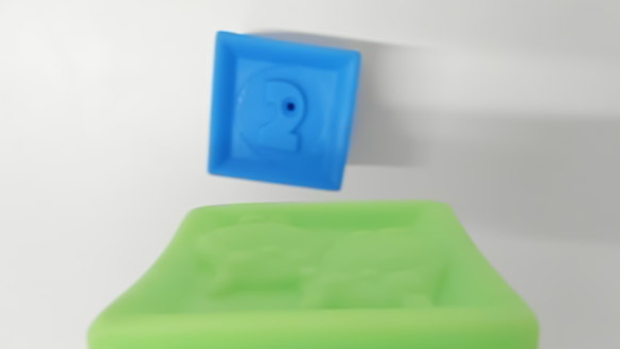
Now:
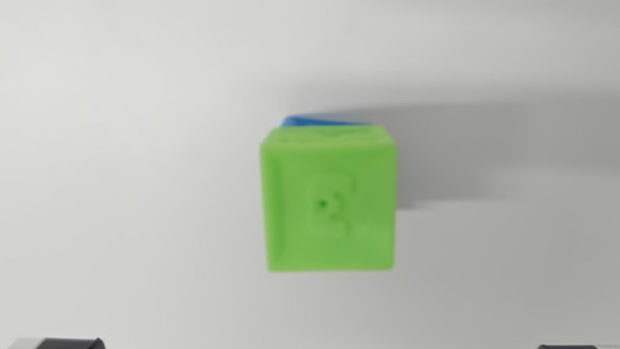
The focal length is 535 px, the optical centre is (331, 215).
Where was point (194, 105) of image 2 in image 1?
[122, 16]
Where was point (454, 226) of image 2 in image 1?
[446, 189]
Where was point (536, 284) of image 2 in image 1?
[545, 266]
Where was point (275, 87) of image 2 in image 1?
out of view
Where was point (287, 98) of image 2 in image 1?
[242, 12]
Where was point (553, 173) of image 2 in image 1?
[573, 126]
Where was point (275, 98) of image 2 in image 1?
[226, 11]
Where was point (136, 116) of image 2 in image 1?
[48, 27]
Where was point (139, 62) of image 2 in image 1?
out of view
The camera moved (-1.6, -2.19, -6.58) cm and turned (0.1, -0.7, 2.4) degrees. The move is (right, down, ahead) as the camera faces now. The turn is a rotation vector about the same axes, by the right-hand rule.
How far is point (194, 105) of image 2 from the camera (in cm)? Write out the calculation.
Same point in image 1: (122, 16)
Lens distortion: small
Corrected for the turn = (122, 16) rotated by (-0.1, 0.7, -2.4) degrees = (122, 27)
Shift in y = 27 - 105 = -78 px
Pixels from centre = 27 - 215 = -188 px
Depth = (focal length × move down - pixels from centre × move ahead) / shift = (535 × (-2.19) - (-188) × (-6.58)) / (-78) = (-1171.65 - 1237.04) / (-78) = -2408.69 / (-78) = 30.9 cm
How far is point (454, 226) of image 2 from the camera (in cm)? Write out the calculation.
Same point in image 1: (446, 189)
Lens distortion: small
Corrected for the turn = (446, 189) rotated by (-0.1, 0.7, -2.4) degrees = (452, 185)
Shift in y = 185 - 226 = -41 px
Pixels from centre = 185 - 215 = -30 px
Depth = (focal length × move down - pixels from centre × move ahead) / shift = (535 × (-2.19) - (-30) × (-6.58)) / (-41) = (-1171.65 - 197.4) / (-41) = -1369.05 / (-41) = 33.4 cm
